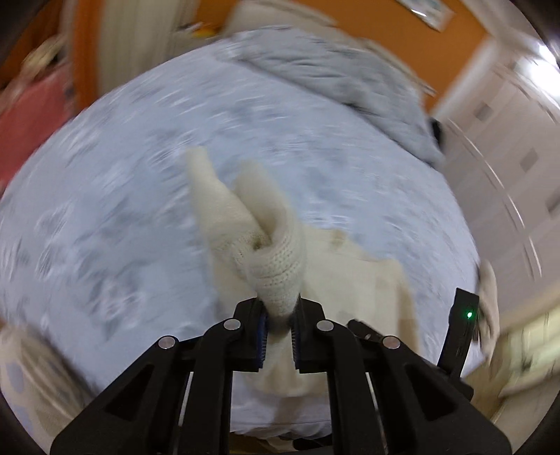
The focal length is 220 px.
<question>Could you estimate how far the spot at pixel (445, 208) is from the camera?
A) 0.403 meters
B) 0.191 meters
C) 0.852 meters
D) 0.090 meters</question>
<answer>C)</answer>
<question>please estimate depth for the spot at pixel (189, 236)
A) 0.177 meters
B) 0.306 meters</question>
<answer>B)</answer>
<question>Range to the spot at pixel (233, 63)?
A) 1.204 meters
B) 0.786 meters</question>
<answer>B)</answer>
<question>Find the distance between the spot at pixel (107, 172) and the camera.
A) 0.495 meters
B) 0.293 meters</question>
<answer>B)</answer>
